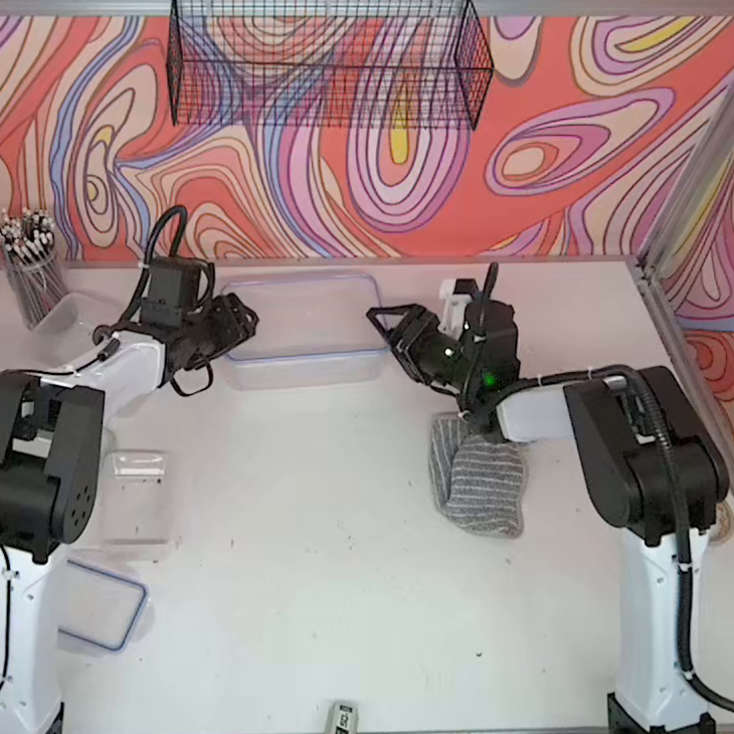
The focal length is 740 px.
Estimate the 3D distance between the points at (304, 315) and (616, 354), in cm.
48.8
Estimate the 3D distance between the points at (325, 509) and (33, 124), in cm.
68.2
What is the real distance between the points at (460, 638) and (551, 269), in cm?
65.9
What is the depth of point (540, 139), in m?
1.09
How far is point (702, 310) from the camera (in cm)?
114.0
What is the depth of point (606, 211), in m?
1.20
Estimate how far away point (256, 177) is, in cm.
114.1
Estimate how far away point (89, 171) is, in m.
1.14
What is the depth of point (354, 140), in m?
1.09
